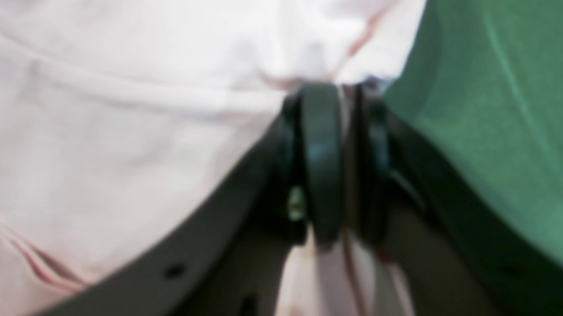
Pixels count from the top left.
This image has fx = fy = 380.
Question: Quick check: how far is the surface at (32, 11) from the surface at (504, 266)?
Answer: 16.5 cm

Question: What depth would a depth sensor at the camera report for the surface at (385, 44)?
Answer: 10.5 cm

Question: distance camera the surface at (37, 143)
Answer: 14.9 cm

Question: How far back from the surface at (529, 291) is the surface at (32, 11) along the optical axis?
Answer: 9.6 cm

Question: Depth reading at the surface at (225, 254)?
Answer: 6.6 cm

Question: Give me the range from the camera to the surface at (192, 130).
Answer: 13.0 cm

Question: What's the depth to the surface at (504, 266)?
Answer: 5.4 cm

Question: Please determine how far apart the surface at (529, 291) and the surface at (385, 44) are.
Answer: 7.6 cm

